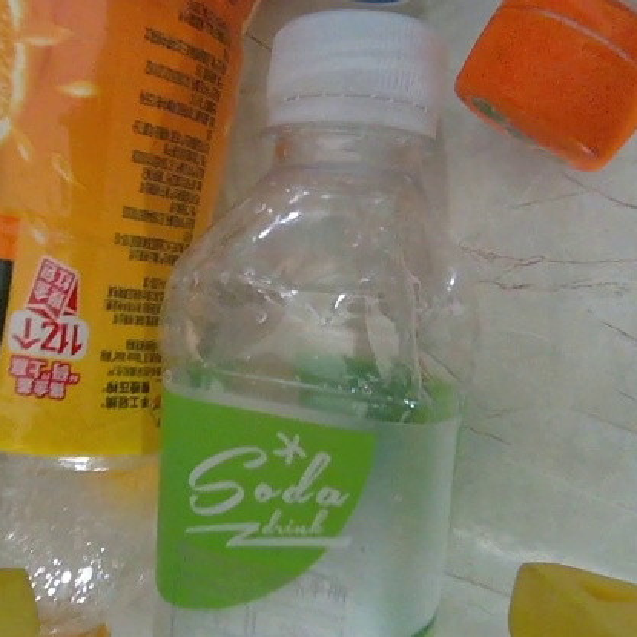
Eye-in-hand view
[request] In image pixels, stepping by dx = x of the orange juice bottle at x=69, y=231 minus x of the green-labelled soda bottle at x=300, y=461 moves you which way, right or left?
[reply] left
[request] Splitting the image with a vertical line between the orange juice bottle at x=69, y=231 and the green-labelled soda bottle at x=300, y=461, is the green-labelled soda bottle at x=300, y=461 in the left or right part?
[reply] right
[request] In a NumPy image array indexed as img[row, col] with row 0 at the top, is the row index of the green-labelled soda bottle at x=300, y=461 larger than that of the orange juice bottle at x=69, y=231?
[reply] yes
